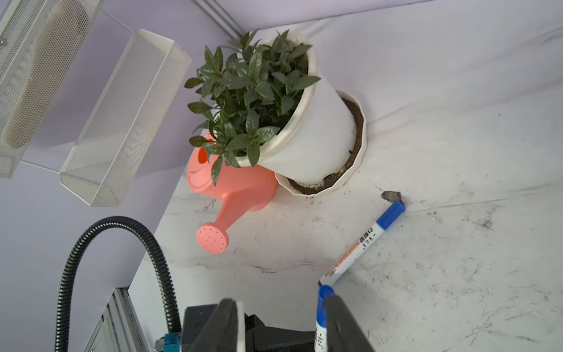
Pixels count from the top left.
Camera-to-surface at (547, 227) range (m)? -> 0.230 metres
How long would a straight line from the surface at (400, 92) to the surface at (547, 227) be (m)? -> 0.201 metres
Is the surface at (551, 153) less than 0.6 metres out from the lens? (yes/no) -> yes
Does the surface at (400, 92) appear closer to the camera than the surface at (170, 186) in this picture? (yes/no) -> yes
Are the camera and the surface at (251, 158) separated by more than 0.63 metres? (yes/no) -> no
